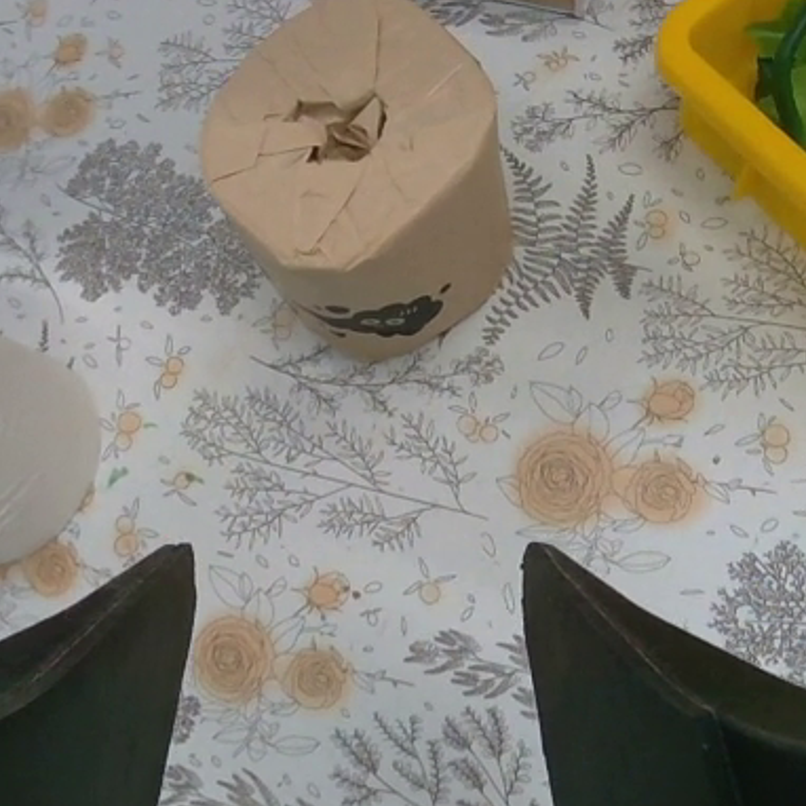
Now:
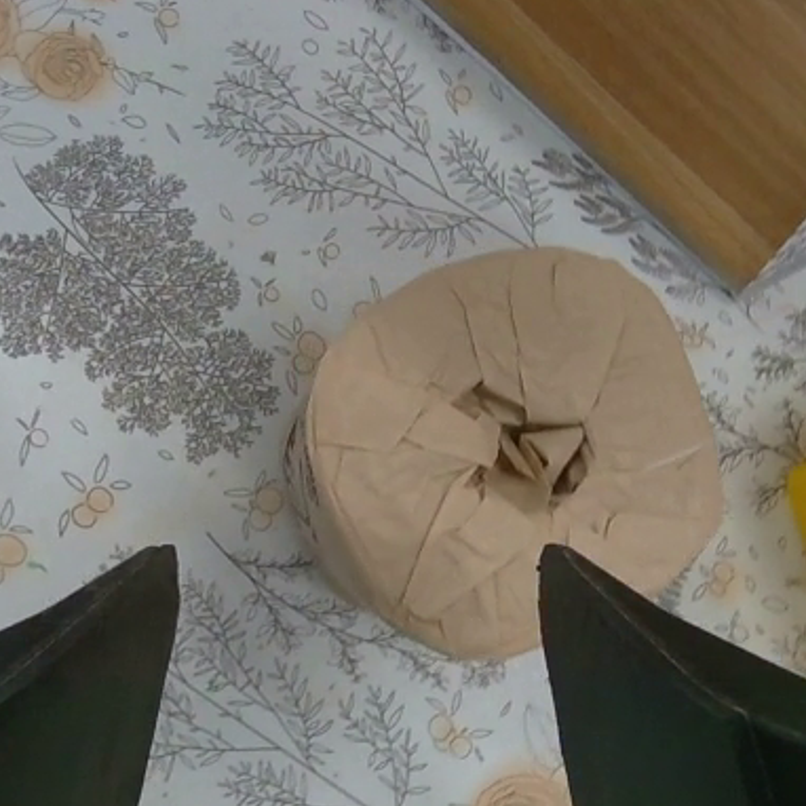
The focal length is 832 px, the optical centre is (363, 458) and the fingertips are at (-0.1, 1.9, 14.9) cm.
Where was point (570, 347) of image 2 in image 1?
[346, 51]
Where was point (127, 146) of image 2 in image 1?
[118, 141]
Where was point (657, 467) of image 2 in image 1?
[434, 91]
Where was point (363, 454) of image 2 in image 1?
[240, 175]
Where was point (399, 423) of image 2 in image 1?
[254, 146]
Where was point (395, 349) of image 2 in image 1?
[239, 107]
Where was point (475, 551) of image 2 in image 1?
[326, 197]
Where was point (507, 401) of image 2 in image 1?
[321, 104]
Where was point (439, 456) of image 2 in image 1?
[286, 153]
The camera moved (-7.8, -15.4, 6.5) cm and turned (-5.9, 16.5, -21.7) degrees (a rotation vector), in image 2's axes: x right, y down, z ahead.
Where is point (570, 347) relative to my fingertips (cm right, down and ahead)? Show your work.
Match in image 1: (346, 51)
Lens distortion: small
Corrected for the turn = (346, 51) rotated by (5.9, -16.5, 21.7) degrees = (282, -92)
Disparity in y = -92 − 347 = -439 px
Pixels from centre = -92 − 458 = -550 px
Depth = (focal length × move down − pixels from centre × move ahead) ÷ disparity = (832 × (-15.4) − (-550) × 6.5) ÷ (-439) = (-12812.8 − (-3575)) ÷ (-439) = -9237.8 ÷ (-439) = 21.0 cm
Right of the camera = (x − centre x) × depth ÷ focal length = (570 − 363) × 21.0 ÷ 832 = 5.2 cm
Down from the camera = (y − centre y) × depth ÷ focal length = (347 − 458) × 21.0 ÷ 832 = -2.8 cm
From the fingertips = (right, down, depth) − fingertips = (5.2, -2.8, 21.0) − (-0.1, 1.9, 14.9) = (5.3, -4.7, 6.1) cm
Between the fingers? no
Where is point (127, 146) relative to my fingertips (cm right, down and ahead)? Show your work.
Match in image 1: (118, 141)
Lens distortion: small
Corrected for the turn = (118, 141) rotated by (5.9, -16.5, 21.7) degrees = (-4, -137)
Disparity in y = -137 − 146 = -283 px
Pixels from centre = -137 − 458 = -595 px
Depth = (focal length × move down − pixels from centre × move ahead) ÷ disparity = (832 × (-15.4) − (-595) × 6.5) ÷ (-283) = (-12812.8 − (-3867.5)) ÷ (-283) = -8945.3 ÷ (-283) = 31.6 cm
Right of the camera ≈ -9.0 cm
Down from the camera ≈ -12.0 cm
From the fingertips = (right, down, depth) − fingertips = (-9.0, -12.0, 31.6) − (-0.1, 1.9, 14.9) = (-8.9, -13.9, 16.7) cm
Between the fingers? no
